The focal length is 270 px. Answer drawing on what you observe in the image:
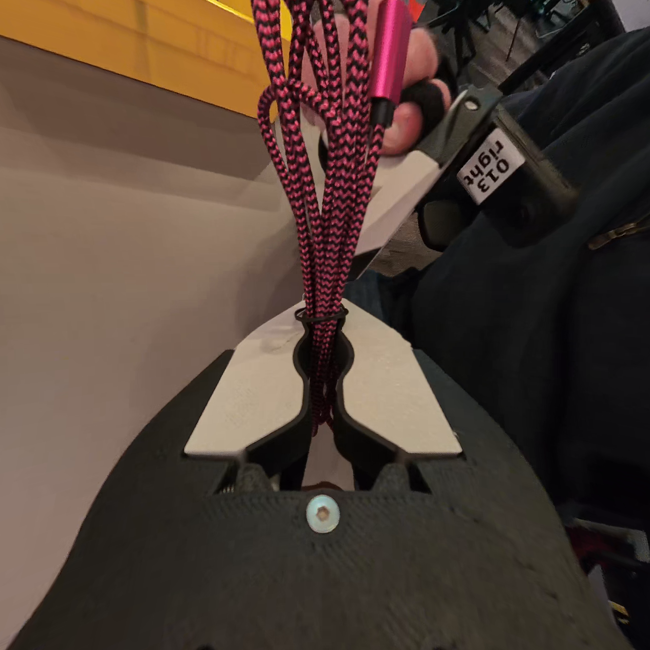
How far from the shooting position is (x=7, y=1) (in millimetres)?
206

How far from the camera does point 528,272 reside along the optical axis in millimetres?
270

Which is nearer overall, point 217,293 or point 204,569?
point 204,569

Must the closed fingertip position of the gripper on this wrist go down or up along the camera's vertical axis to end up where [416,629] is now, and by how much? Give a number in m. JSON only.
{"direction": "down", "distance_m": 0.052}

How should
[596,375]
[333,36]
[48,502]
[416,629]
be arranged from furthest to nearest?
1. [596,375]
2. [48,502]
3. [333,36]
4. [416,629]

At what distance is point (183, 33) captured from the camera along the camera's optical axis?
236mm

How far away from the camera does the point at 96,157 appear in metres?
0.248

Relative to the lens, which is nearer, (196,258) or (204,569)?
(204,569)

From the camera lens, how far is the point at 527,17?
120.87 inches

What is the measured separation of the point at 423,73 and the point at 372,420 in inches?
6.64

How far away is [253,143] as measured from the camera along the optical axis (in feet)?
1.073

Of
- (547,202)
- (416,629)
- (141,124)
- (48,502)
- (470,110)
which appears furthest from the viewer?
(141,124)

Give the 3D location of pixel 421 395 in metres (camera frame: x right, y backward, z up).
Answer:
(0.027, -0.077, -0.020)

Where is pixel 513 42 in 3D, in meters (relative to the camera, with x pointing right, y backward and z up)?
(1.892, -2.744, 2.840)

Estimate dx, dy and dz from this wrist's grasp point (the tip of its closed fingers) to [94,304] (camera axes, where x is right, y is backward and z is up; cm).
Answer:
(-19.3, -8.6, 0.7)

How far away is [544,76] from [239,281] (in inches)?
48.91

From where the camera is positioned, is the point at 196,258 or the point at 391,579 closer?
the point at 391,579

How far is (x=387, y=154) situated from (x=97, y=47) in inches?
11.87

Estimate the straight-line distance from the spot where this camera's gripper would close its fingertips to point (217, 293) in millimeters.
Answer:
175

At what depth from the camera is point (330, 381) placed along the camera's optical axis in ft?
0.391

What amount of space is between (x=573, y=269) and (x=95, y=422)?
0.435 meters

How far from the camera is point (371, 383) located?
0.264 feet

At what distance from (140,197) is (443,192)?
1.231ft

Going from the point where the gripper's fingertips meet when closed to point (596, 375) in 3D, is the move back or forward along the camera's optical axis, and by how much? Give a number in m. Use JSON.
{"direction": "forward", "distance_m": 0.091}

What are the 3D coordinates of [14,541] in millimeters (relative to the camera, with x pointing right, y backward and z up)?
(-211, -185, -147)

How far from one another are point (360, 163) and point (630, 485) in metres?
0.339

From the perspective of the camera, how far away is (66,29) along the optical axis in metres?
0.227
